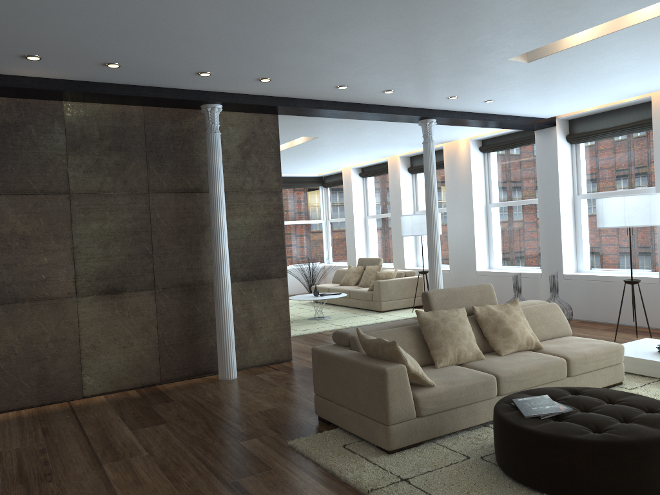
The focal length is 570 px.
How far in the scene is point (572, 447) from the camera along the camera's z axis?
2.93 metres

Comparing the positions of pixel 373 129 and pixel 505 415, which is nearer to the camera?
pixel 505 415

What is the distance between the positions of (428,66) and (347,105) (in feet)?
4.87

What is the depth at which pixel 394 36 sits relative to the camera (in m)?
4.50

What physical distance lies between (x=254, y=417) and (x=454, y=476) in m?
1.91

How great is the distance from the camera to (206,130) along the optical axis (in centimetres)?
625

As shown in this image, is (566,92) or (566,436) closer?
(566,436)

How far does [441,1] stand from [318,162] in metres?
8.20

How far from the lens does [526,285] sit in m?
9.20

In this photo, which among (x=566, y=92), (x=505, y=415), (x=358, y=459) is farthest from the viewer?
(x=566, y=92)

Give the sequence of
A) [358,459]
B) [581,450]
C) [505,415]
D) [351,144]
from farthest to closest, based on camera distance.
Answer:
[351,144], [358,459], [505,415], [581,450]

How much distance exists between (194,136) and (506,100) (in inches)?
149

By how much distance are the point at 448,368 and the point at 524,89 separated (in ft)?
12.3

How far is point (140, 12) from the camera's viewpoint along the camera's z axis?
3.75 m

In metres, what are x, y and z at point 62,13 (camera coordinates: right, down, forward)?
(-1.73, -1.51, 3.70)

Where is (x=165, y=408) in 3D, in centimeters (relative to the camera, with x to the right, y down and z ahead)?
(-147, 144, 511)

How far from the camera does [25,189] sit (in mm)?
5354

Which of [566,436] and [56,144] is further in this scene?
[56,144]

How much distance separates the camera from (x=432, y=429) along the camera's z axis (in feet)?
12.7

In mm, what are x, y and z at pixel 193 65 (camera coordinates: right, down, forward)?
(-1184, -1574, 4942)

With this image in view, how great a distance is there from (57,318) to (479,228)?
7.14m

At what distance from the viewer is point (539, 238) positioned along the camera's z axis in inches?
368

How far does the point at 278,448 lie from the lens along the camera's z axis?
3979 millimetres
